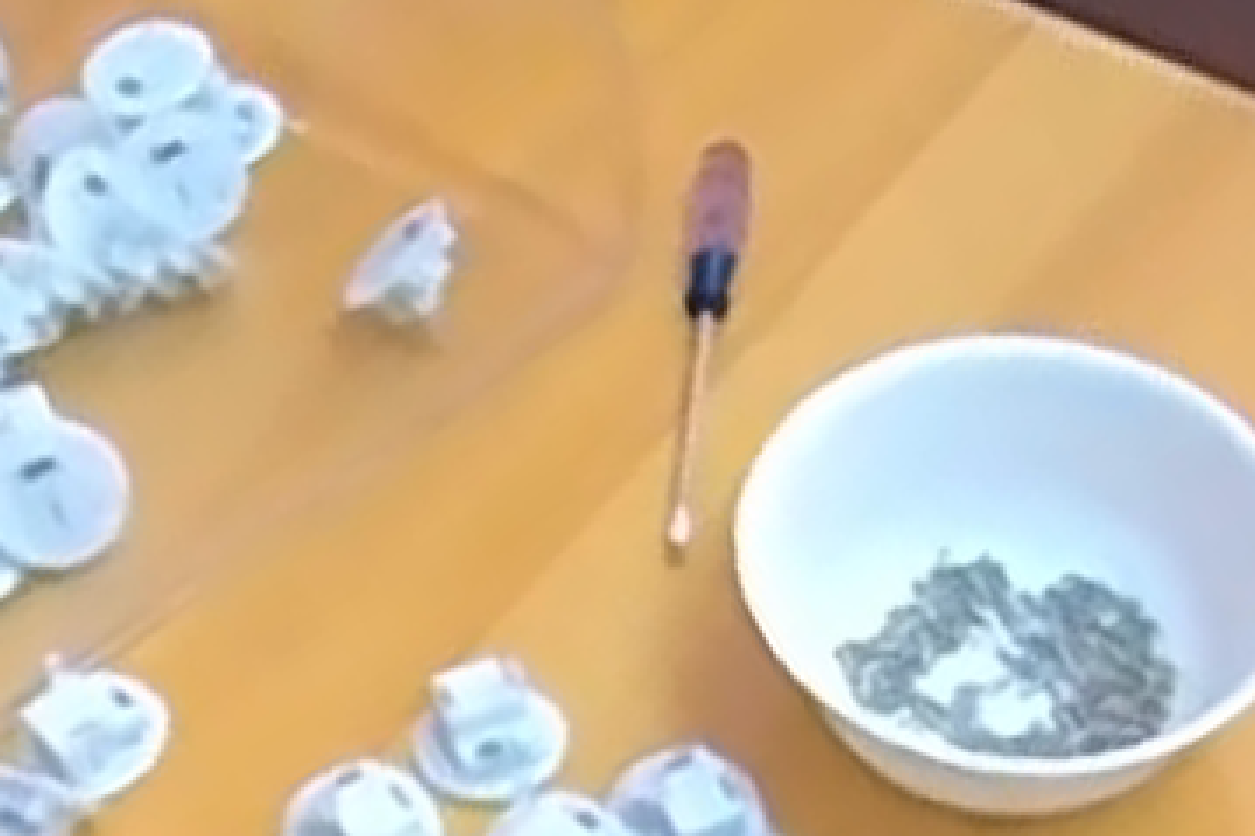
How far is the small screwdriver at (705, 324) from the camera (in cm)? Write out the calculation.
Edges: (729, 139), (668, 555)
Actual size across the view ≈ 10.1 cm
Size in the image = √((729 − 668)² + (555 − 139)²) = 420 px
Focal length ≈ 2770 px
Distance from the camera = focal length × actual size ÷ size in the image = 2770 × 10.1 ÷ 420 = 66.6 cm
